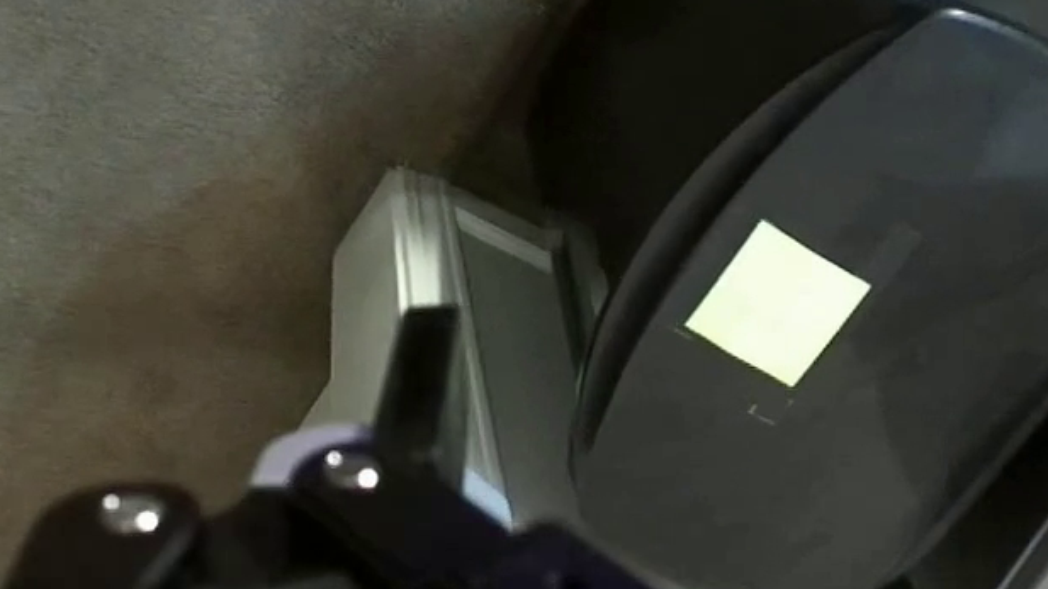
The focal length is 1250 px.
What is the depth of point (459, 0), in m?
1.181
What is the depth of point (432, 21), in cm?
118.7
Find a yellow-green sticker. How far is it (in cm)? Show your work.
Pixel: (780, 301)
Edge pixels: (739, 359), (815, 253)
Span in the image = √((815 − 739)² + (359 − 253)²) = 130 px
Actual span ≈ 7.5 cm
Depth = focal length × actual span ÷ span in the image = 1250 × 7.5 ÷ 130 = 72.1 cm
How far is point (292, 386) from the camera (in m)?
1.341
